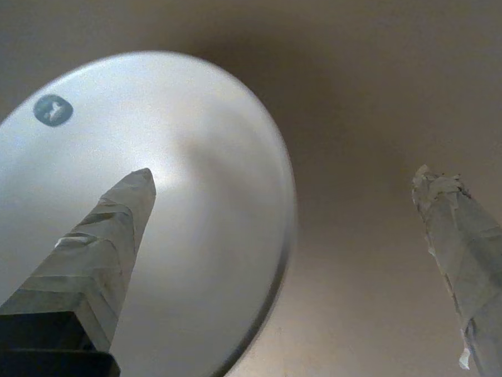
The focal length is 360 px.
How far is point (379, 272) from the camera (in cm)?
15.1
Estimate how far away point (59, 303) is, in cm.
7.5
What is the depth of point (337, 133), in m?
0.18
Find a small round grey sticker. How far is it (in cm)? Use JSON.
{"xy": [53, 109], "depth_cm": 13.9}
